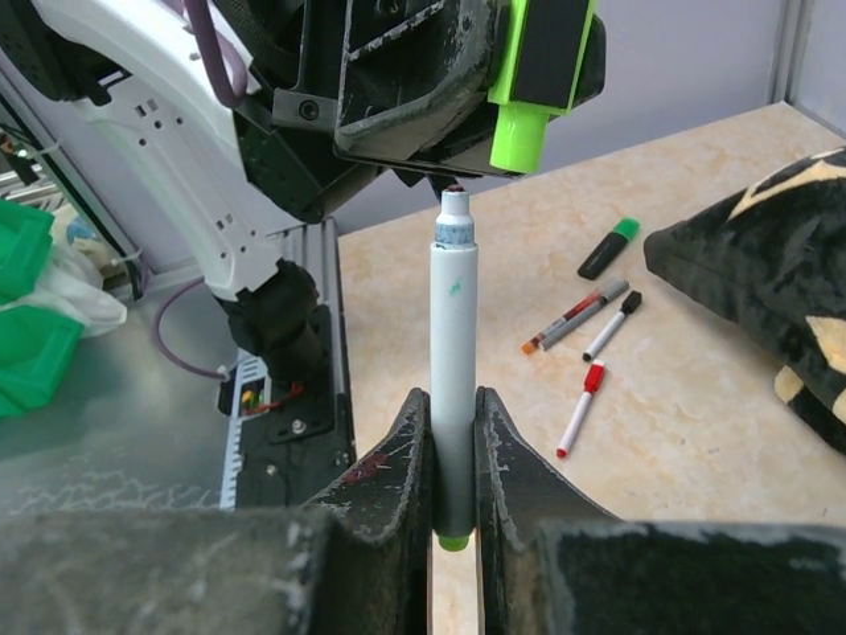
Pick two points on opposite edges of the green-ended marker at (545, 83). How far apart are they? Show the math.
True size ≈ 1.3 cm
Opposite edges: (500, 73), (575, 91)
Size in the image = √((575 − 500)² + (91 − 73)²) = 77 px
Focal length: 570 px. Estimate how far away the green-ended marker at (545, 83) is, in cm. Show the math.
Depth = focal length × true size ÷ size in the image = 570 × 1.3 ÷ 77 = 9.6 cm
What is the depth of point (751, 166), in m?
0.765
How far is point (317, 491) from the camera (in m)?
0.536
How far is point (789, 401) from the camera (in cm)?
48.7
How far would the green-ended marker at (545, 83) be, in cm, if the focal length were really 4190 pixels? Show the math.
Depth = focal length × true size ÷ size in the image = 4190 × 1.3 ÷ 77 = 70.7 cm
